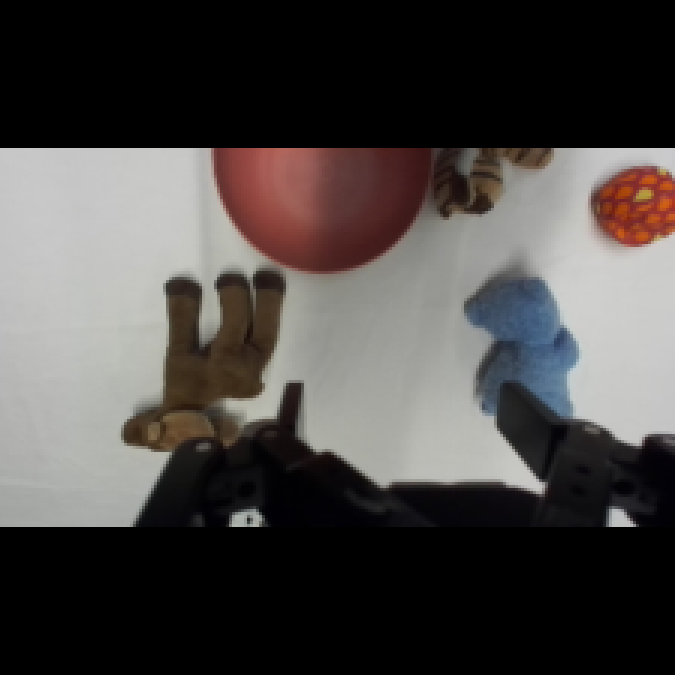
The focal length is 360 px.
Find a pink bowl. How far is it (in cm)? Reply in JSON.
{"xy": [308, 209], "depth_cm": 35.8}
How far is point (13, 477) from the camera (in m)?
0.48
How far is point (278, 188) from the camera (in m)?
0.35
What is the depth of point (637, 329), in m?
0.39
